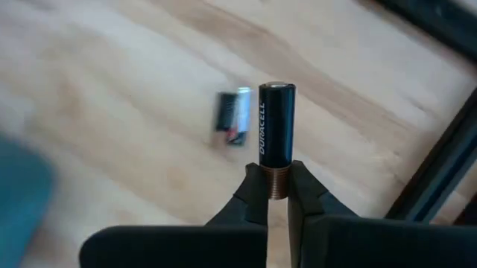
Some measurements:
How wide is the dark battery at (277,118), so I know how far to open the claw (centimetres)?
1.3 cm
How long is the dark battery at (277,118) (centimetres)?
4.1 cm
Along the viewing direction, how far away is the black frame rail (centimetres)?
19.4 cm
Quick one: the dark battery at (277,118) or the silvery battery at (243,113), which is farther out from the camera?
The silvery battery
